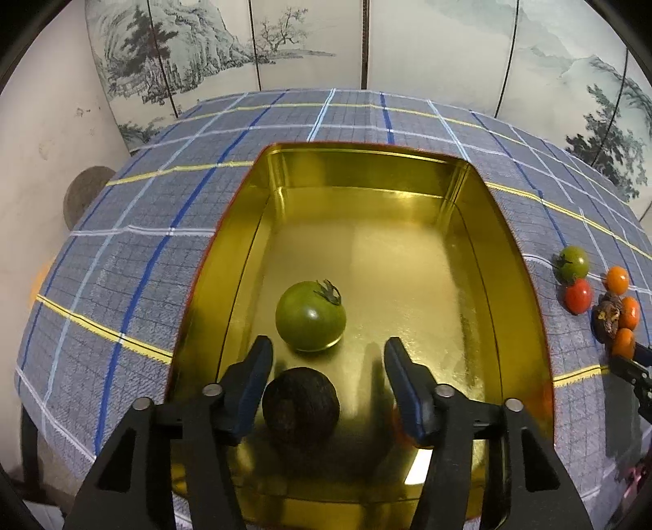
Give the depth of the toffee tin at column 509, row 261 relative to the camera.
About 126 millimetres
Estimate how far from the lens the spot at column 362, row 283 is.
About 164 millimetres
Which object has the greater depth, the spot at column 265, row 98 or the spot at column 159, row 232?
The spot at column 265, row 98
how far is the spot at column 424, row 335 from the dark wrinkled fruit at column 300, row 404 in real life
About 87 millimetres
